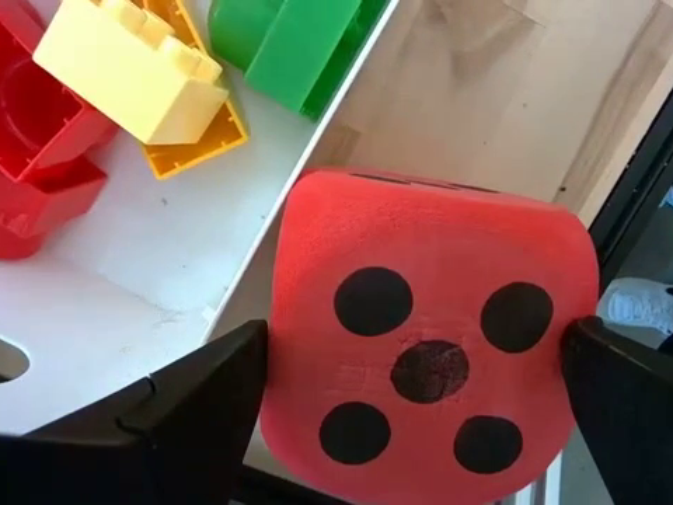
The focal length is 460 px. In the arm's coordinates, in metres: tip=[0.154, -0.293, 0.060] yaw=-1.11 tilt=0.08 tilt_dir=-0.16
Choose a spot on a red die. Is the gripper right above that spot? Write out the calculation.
Red die: at (425, 337)
Going straight down, the gripper lands at: (412, 335)
Gap right in the picture ≈ 0.002 m
Gap up in the picture ≈ 0.004 m
Picture right, in the arm's axes = (cos(yaw), sin(yaw)) = (cos(-1.11), sin(-1.11)) = (0.445, -0.896)
Picture up, in the arm's axes = (-sin(yaw), cos(yaw)) = (0.896, 0.445)
Move = gap right × picture right + gap up × picture up = 0.002 × (0.445, -0.896) + 0.004 × (0.896, 0.445) = (0.004, 0.000) m
Goal = tip + move = (0.154, -0.293) + (0.004, 0.000) = (0.158, -0.293) m
Distance to move = √(0.004² + 0.000²) = 0.004 m
Lined up (within 0.02 m)? 0.004 < 0.02, so yes
